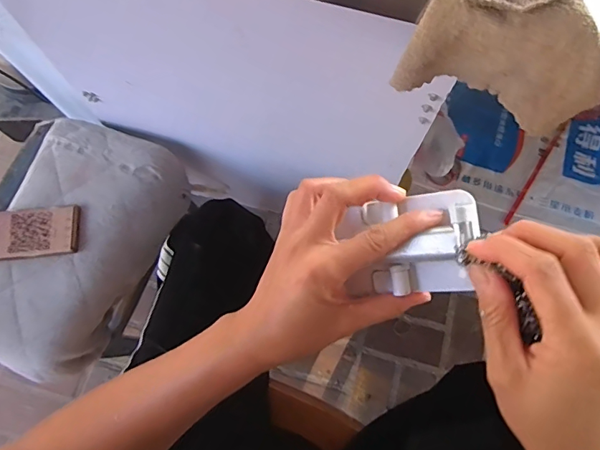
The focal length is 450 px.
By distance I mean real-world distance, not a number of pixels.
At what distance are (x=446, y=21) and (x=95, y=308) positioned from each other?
0.65 meters

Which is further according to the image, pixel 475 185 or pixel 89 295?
pixel 475 185

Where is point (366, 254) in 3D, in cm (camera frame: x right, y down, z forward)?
(4.2, 1.8, 28.4)

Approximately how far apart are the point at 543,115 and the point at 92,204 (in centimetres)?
64.0

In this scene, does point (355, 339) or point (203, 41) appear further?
point (355, 339)

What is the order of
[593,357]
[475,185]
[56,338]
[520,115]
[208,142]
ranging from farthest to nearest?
1. [475,185]
2. [208,142]
3. [56,338]
4. [520,115]
5. [593,357]

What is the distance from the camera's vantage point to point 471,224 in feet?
0.90

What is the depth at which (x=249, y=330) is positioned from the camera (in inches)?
12.65

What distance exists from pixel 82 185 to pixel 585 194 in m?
1.05

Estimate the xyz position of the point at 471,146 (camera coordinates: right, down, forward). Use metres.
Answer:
(0.424, -0.196, 1.086)

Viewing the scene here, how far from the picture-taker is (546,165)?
1038 mm

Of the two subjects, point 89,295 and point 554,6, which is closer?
point 554,6

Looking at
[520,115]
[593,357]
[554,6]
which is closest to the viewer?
[593,357]

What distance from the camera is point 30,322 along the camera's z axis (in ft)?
2.23

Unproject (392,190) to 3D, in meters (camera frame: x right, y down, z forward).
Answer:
(0.062, -0.024, 0.297)

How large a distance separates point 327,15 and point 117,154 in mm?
423

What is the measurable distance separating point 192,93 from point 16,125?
0.46 m

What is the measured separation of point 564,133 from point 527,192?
18.6cm

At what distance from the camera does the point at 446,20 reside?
1.033 feet

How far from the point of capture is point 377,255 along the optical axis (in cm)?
28.5

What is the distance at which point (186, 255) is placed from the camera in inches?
25.02

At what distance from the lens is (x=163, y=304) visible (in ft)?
2.10

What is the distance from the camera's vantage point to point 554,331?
0.22m
